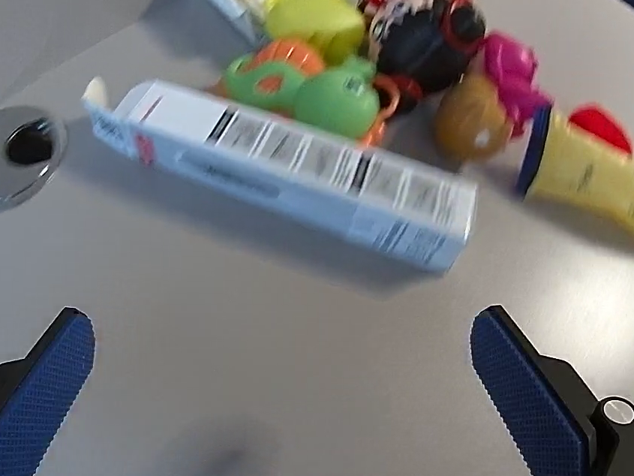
If the round metal grommet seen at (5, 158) and the yellow tube were packed into a tray keeping their left-to-right order from the photo, which end would the round metal grommet go in, right or left? Left
Numbering them 1 and 2 from the left in this photo, which gets number 1, the round metal grommet or the yellow tube? The round metal grommet
